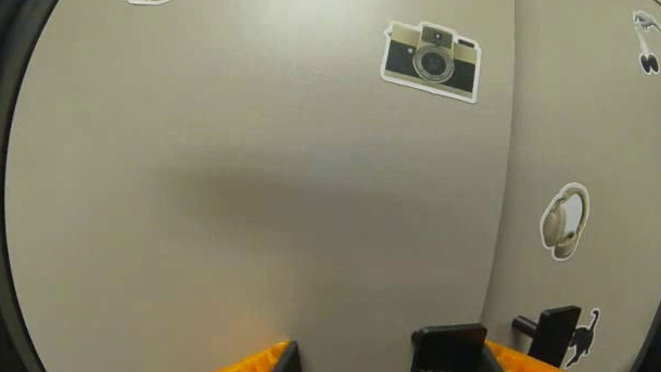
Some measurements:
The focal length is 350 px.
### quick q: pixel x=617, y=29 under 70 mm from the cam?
no

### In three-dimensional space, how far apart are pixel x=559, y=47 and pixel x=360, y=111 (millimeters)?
Somewhere around 144 mm.

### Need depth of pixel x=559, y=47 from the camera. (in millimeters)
About 165 mm from the camera.

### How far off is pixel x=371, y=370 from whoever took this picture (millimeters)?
Estimated at 147 mm.

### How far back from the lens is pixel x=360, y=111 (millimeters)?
Maybe 140 mm.

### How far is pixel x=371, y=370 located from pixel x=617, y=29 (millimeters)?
~321 mm

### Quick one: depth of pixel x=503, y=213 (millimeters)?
It's 161 mm away.

